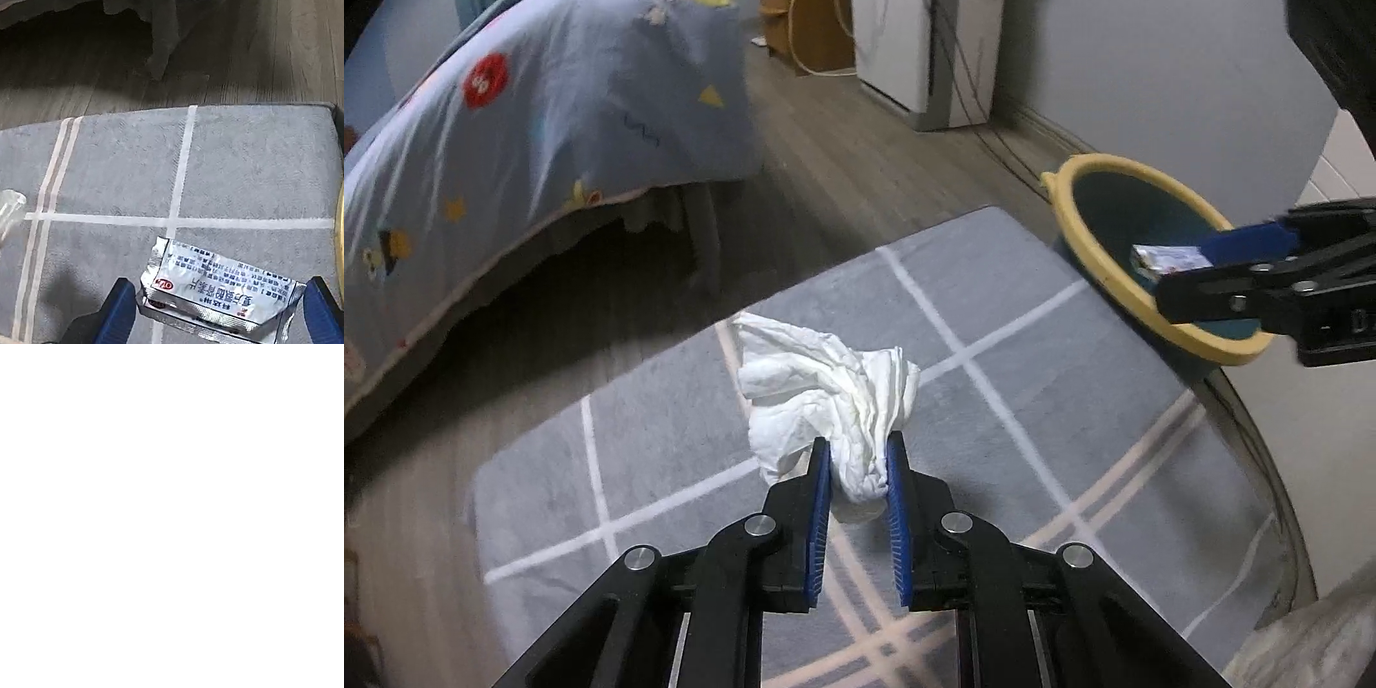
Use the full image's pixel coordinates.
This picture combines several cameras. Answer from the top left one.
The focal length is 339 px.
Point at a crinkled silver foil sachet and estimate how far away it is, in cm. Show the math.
Position in the image: (221, 292)
Edges: (142, 273), (291, 323)
Apparent size = √((291 − 142)² + (323 − 273)²) = 157 px
Real size ≈ 5.7 cm
Distance from the camera = focal length × real size / apparent size = 339 × 5.7 / 157 = 12.3 cm
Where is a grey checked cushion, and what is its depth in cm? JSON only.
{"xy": [125, 173], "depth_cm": 28.0}
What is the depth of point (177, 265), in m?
0.118
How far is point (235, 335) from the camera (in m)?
0.113
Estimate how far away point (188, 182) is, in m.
0.268
